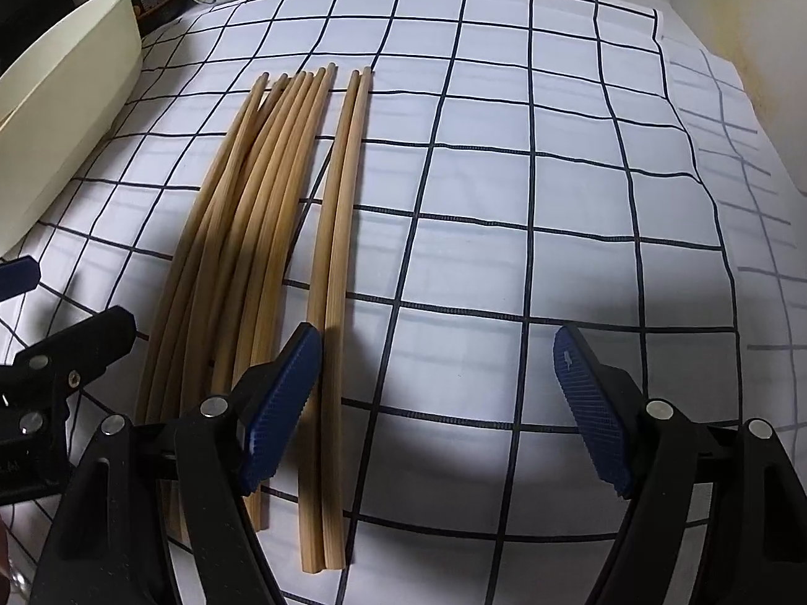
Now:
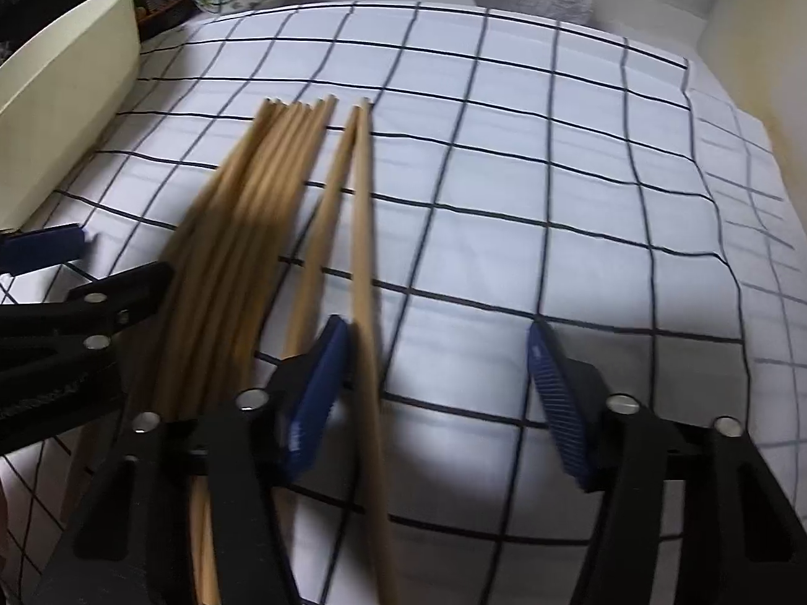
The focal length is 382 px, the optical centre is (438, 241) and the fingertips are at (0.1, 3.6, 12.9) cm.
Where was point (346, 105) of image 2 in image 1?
[346, 70]
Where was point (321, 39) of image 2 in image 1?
[316, 17]
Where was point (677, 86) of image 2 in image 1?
[648, 35]
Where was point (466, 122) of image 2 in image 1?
[455, 76]
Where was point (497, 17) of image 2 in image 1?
out of view
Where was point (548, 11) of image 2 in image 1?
out of view
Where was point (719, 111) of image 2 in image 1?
[690, 55]
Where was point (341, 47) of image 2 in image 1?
[335, 22]
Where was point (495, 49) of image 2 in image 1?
[476, 12]
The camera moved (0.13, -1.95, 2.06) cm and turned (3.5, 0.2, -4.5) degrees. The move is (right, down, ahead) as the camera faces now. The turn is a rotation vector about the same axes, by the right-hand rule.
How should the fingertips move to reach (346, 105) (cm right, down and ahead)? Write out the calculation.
Same point in image 1: (346, 70)
Lens distortion: too large to triangulate
Estimated depth ≈ 19.5 cm
Right of the camera ≈ -5.0 cm
Down from the camera ≈ -7.4 cm
From the fingertips = (right, down, depth) - fingertips = (-5.0, -7.4, 19.5) - (0.1, 3.6, 12.9) = (-5.1, -11.0, 6.6) cm
Between the fingers? no
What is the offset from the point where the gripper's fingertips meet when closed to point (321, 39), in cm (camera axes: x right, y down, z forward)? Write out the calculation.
Same point in image 1: (316, 17)
Lens distortion: too large to triangulate
Estimated depth ≈ 22.1 cm
Right of the camera ≈ -7.8 cm
Down from the camera ≈ -13.4 cm
From the fingertips = (right, down, depth) - fingertips = (-7.8, -13.4, 22.1) - (0.1, 3.6, 12.9) = (-7.9, -17.0, 9.2) cm
Between the fingers? no
